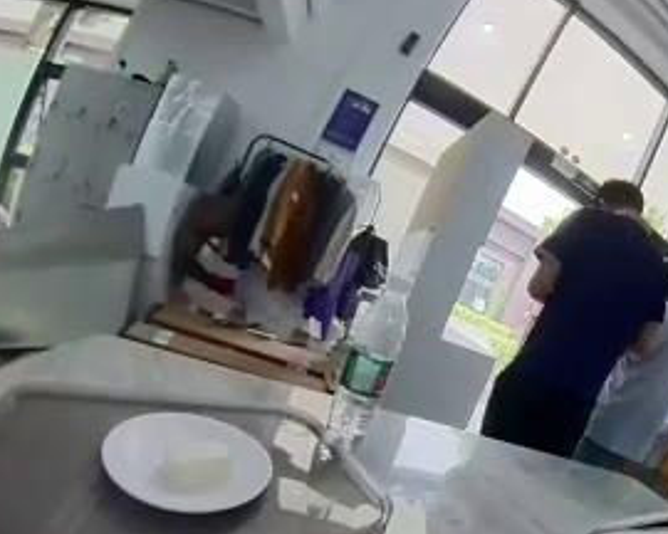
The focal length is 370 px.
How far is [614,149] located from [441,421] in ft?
11.846

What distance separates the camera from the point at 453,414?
5.991 ft

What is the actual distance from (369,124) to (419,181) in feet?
2.300

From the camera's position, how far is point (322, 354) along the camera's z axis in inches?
107.49

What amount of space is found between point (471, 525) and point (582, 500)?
0.293 m

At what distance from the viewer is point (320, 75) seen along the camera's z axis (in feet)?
10.526

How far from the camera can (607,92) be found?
339.0 centimetres

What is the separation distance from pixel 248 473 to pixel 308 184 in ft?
8.630

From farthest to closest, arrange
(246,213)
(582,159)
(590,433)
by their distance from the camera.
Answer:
(582,159), (246,213), (590,433)

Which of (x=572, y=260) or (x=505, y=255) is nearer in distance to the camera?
(x=572, y=260)

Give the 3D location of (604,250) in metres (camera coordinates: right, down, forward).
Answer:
(0.813, -0.098, 0.975)

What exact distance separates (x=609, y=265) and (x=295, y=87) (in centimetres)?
290.1

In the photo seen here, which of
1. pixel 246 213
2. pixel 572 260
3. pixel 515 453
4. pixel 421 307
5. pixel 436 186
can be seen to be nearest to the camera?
pixel 515 453

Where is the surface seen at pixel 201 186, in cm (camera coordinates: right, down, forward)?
(-99.5, -60.8, 308.2)

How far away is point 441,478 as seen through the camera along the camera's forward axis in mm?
435

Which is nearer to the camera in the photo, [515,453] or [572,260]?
[515,453]

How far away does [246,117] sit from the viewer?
10.517 feet

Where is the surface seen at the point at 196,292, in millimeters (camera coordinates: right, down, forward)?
(-991, 157, 2918)

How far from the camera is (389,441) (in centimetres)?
51.7

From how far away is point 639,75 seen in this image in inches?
132.83

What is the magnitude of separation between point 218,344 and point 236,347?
104 mm

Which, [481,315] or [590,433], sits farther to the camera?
[481,315]

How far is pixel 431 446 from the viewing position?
0.539m
